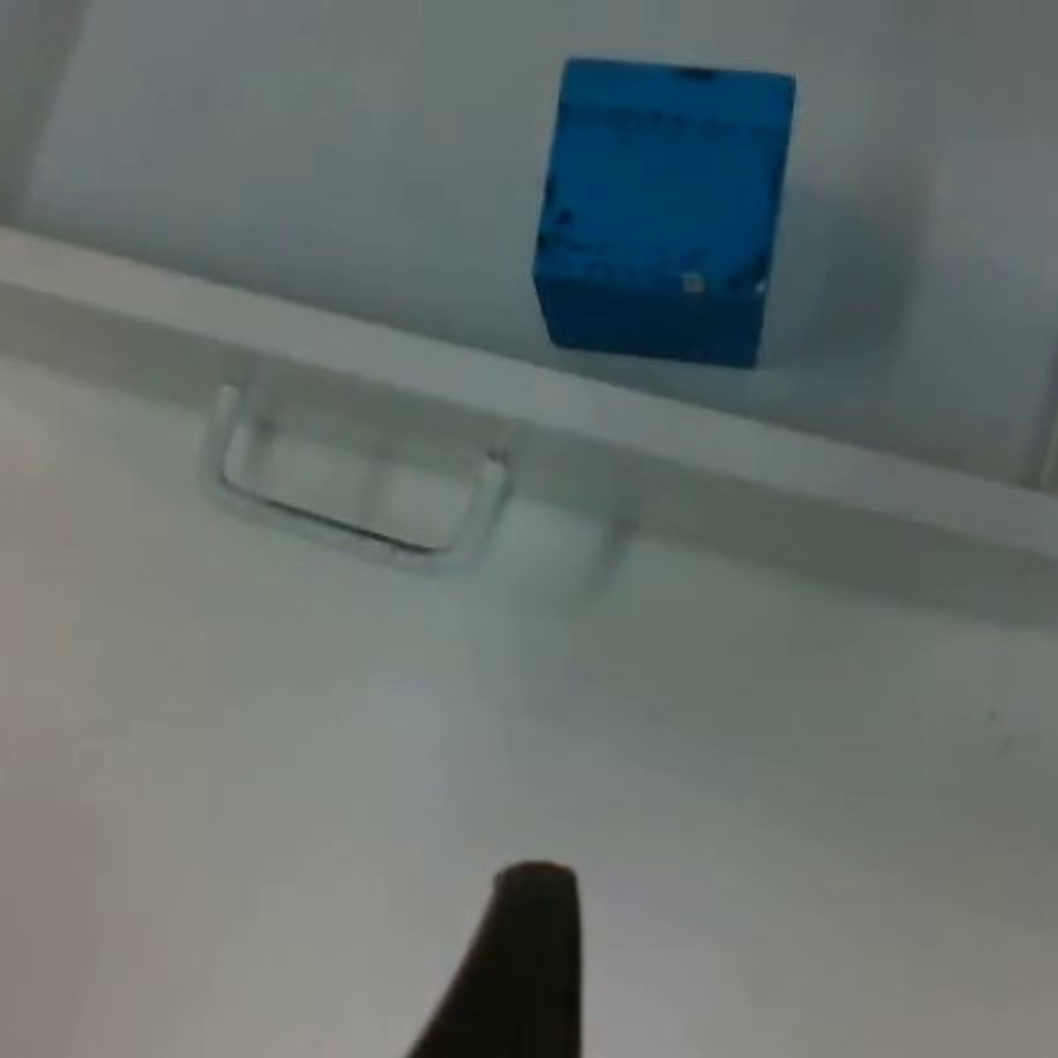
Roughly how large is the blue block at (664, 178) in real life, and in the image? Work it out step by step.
Actual size ≈ 6.6 cm
Opposite edges: (641, 355), (680, 68)
Size in pixels = √((680 − 641)² + (355 − 68)²) = 290 px
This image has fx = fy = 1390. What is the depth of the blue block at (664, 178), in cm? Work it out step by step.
Distance from the camera = focal length × actual size ÷ size in pixels = 1390 × 6.6 ÷ 290 = 31.6 cm
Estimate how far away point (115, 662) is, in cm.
35.1
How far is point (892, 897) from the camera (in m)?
0.318
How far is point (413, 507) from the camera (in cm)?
35.2
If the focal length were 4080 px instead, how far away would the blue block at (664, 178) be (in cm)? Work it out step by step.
Distance from the camera = focal length × actual size ÷ size in pixels = 4080 × 6.6 ÷ 290 = 92.9 cm
